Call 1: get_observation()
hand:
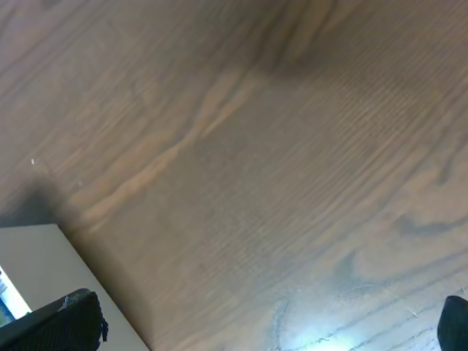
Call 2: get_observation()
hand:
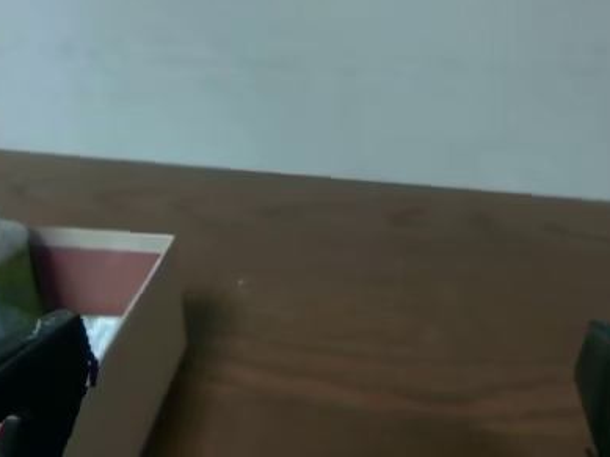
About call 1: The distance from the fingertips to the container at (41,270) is 324 millimetres.
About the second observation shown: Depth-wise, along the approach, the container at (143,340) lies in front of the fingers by 148 millimetres.
